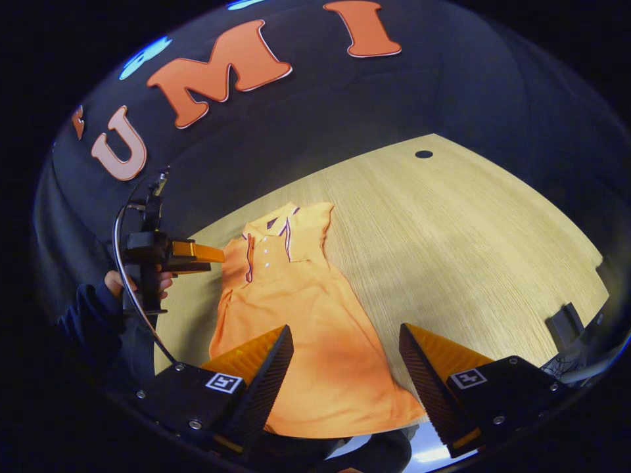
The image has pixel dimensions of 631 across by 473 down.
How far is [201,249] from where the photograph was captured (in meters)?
0.324

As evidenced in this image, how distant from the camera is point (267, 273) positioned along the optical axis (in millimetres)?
404

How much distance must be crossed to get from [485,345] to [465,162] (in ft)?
1.523

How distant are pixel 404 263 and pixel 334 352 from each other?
184mm

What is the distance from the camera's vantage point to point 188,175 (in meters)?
0.561

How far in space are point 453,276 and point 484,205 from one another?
0.184 m

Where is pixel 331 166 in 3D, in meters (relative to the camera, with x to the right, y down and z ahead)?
(0.047, -0.255, 0.644)

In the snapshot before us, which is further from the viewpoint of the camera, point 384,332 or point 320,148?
point 320,148

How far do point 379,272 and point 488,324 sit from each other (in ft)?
0.619

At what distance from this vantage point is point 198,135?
453 mm

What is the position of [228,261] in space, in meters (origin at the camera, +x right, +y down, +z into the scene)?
(-0.218, 0.067, 0.492)

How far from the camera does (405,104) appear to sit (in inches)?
17.84

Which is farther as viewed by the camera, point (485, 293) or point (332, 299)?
point (332, 299)

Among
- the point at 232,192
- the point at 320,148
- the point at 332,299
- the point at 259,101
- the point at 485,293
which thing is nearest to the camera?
the point at 485,293

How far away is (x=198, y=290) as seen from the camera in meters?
0.490

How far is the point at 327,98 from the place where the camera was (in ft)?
1.414

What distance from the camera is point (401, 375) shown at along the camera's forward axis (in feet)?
0.622

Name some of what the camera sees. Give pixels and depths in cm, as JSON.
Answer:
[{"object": "shirt", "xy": [306, 308], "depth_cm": 31.2}]
